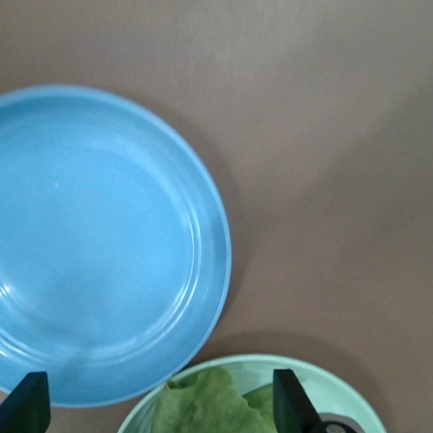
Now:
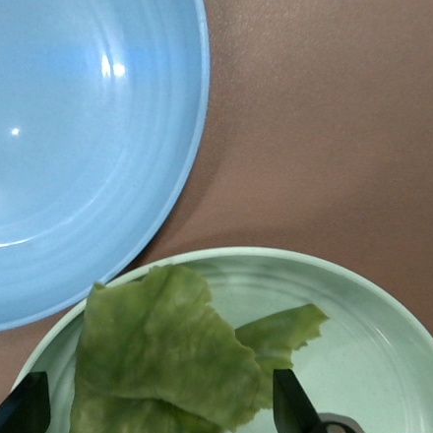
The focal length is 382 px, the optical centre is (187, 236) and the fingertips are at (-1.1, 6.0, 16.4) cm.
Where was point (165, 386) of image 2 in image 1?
out of view
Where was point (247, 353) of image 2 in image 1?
[255, 412]
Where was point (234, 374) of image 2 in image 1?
[247, 424]
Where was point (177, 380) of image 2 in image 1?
[213, 429]
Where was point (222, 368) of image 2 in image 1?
[240, 421]
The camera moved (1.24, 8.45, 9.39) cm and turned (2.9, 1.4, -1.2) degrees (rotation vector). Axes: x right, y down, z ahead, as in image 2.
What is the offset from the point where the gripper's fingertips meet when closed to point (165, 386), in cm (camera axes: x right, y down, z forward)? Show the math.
Match in image 1: out of view, so can't triangulate
Estimated depth ~ 14.5 cm
Right of the camera = (x - centre x) * depth / focal length = (165 - 187) * 14.5 / 382 = -0.8 cm
Down from the camera = (y - centre y) * depth / focal length = (386 - 236) * 14.5 / 382 = 5.7 cm
From the fingertips = (right, down, depth) - fingertips = (-0.8, 5.7, 14.5) - (-1.1, 6.0, 16.4) = (0.3, -0.3, -1.9) cm
If I closed now, would that point be between the fingertips? yes
